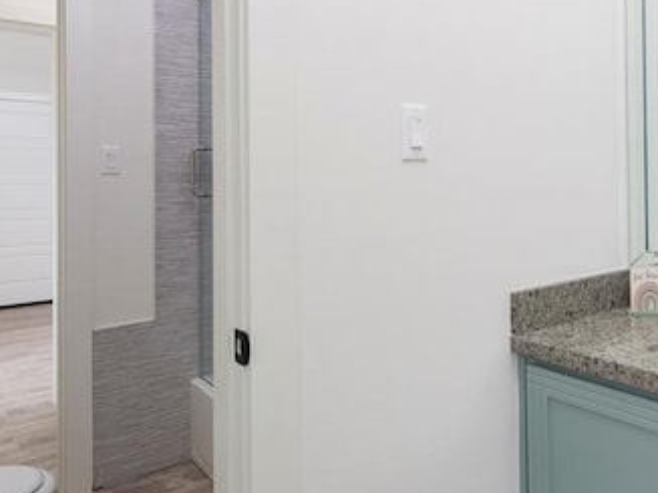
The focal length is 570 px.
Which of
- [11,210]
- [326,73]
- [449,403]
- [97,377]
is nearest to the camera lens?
[326,73]

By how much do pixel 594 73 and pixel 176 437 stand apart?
7.20ft

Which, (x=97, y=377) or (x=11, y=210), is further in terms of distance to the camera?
(x=11, y=210)

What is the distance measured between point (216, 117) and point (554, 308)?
0.93 m

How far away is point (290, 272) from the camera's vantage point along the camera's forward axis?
1.01 meters

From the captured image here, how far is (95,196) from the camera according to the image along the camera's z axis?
2360 millimetres

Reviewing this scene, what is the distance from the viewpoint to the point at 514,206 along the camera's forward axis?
4.27ft

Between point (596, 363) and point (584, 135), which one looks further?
point (584, 135)

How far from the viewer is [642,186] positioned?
5.18ft

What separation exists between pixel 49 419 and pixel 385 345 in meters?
2.60

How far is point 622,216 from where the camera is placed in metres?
1.57

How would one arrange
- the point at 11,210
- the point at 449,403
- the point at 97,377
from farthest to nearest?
the point at 11,210 → the point at 97,377 → the point at 449,403

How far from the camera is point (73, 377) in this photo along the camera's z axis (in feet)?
7.79

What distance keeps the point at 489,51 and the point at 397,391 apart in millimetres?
760

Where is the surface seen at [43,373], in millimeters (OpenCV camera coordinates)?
(-1777, 769, 3965)

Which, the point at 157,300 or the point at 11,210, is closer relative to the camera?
the point at 157,300

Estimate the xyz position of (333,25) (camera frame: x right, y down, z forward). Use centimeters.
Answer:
(1, -41, 102)

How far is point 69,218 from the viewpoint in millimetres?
2305

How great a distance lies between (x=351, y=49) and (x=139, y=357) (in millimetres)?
1864

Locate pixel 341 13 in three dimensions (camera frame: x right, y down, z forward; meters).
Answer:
(0.02, -0.44, 1.03)

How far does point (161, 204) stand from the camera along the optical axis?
8.29 ft

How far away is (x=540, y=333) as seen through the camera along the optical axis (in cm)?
135

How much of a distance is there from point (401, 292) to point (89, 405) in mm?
1724
